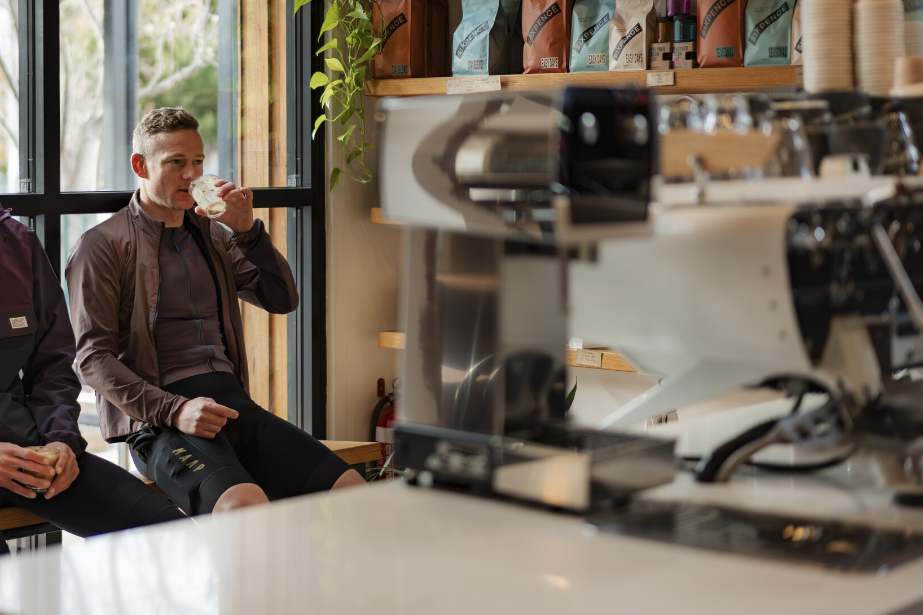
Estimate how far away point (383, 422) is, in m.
3.78
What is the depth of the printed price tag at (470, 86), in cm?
335.4
